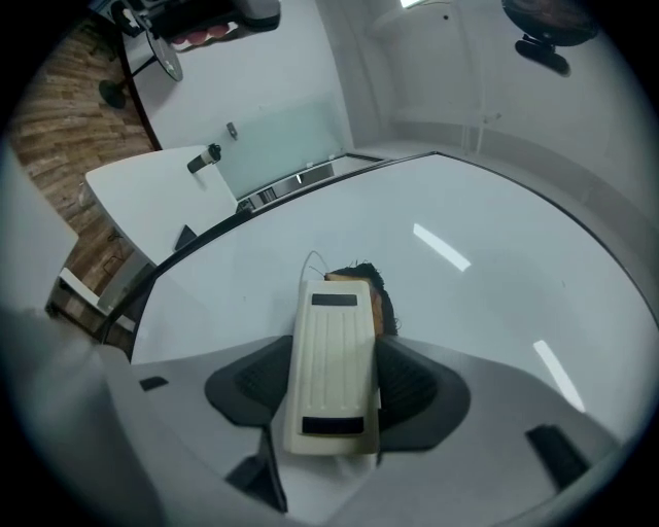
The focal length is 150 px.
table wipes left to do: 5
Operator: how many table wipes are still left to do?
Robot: there are 5 table wipes left to do.
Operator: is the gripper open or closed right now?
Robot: it's open, with its black jaws spread apart on either side of the cream object.
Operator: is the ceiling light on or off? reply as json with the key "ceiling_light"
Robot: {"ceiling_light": "on"}
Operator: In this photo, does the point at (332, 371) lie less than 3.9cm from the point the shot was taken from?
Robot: no
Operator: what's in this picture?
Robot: a fisheye view of a cream block-shaped object and a brown thing with black fuzzy edges on a glossy white table, with another white table and a wood-look floor in the background.
